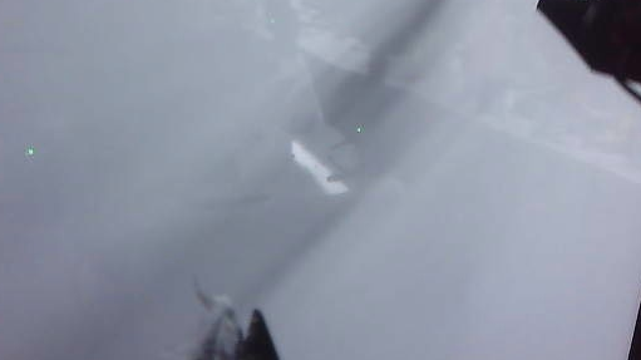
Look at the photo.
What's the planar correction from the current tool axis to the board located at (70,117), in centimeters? 14.2 centimeters to the left, 11.2 centimeters down
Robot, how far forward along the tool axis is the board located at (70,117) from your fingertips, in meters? 0.261 meters
